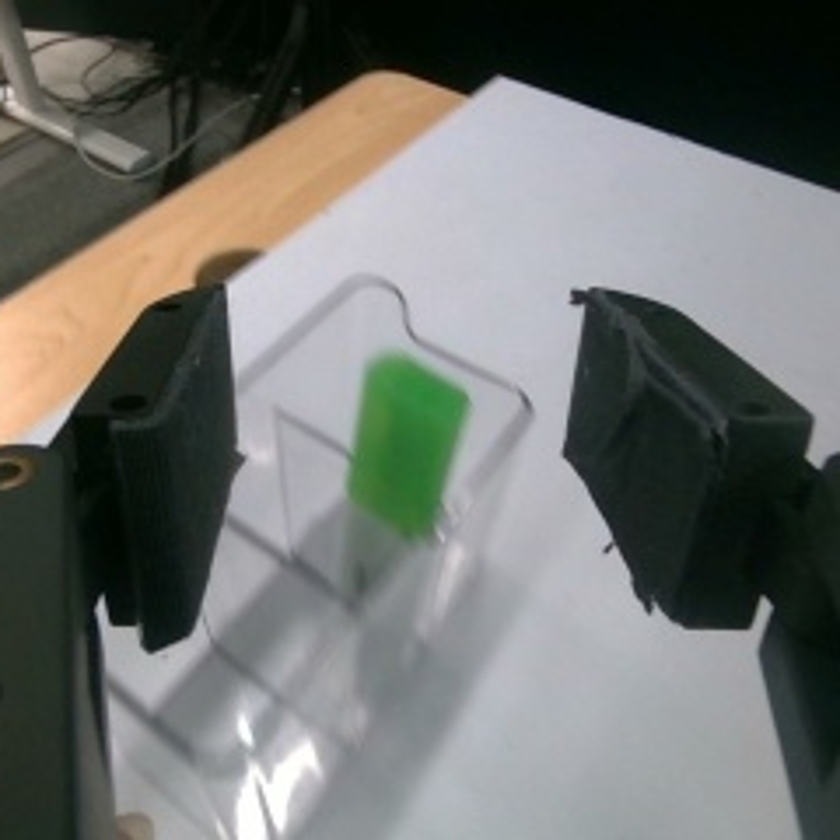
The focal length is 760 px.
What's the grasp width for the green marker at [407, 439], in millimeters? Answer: About 24 millimetres
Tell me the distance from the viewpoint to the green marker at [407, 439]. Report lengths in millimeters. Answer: About 168 millimetres
